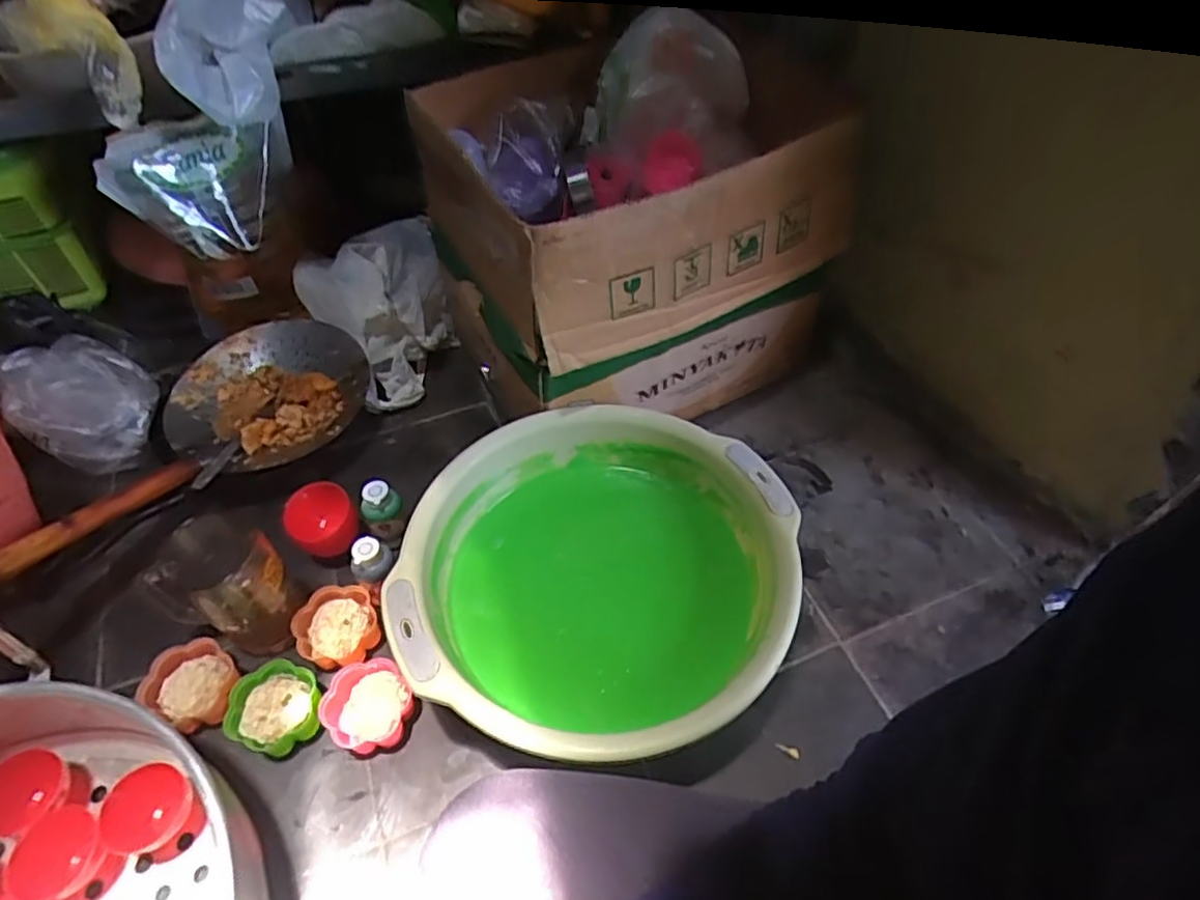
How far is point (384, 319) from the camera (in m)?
0.725
